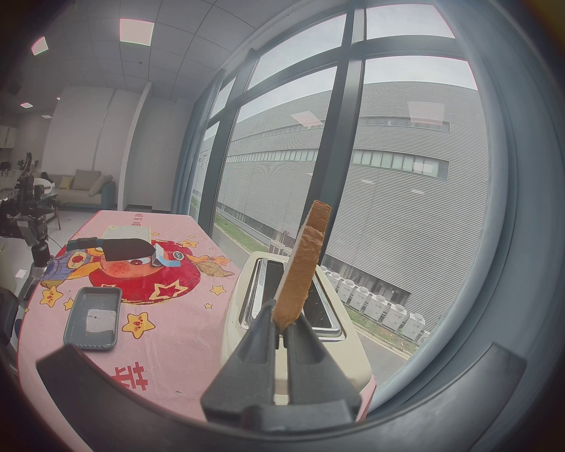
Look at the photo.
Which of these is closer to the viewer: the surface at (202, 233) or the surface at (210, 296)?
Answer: surface at (210, 296)
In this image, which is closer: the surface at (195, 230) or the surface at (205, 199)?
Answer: surface at (195, 230)
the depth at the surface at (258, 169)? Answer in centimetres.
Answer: 107.5
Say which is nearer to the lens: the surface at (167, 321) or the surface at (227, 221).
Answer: surface at (167, 321)
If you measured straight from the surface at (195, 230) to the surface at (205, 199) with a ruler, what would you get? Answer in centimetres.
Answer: 106.7
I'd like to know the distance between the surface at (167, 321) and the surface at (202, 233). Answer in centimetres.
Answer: 55.3
